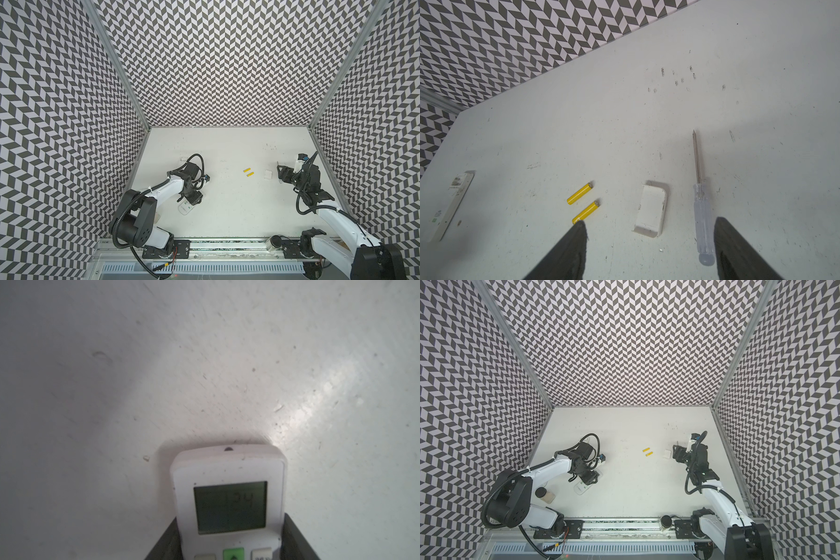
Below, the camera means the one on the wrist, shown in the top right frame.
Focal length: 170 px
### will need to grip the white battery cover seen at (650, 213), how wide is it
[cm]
3.4 centimetres.

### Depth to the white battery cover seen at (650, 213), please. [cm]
21.8 centimetres.

